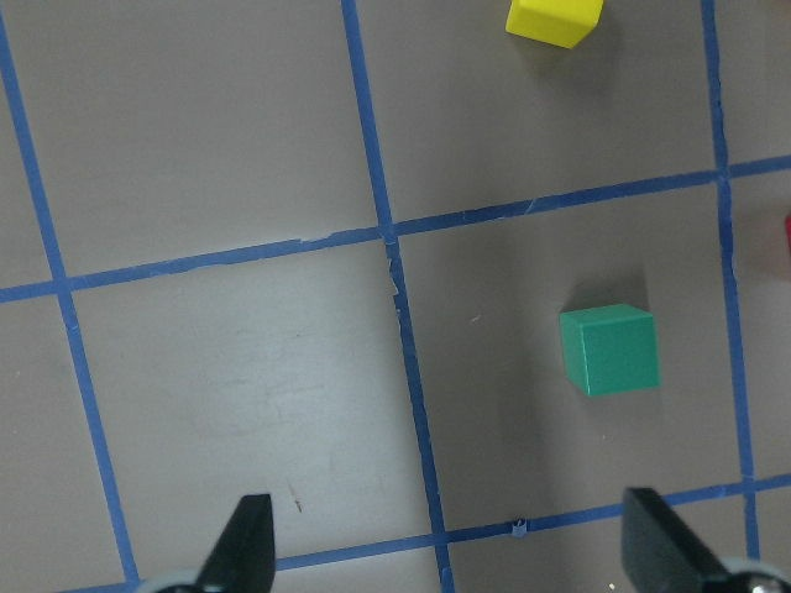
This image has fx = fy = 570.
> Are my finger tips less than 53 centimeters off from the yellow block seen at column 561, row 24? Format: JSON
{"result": true}
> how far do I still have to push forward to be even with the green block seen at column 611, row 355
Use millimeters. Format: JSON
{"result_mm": 210}
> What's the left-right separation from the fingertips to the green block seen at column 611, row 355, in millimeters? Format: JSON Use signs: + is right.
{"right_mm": 122}
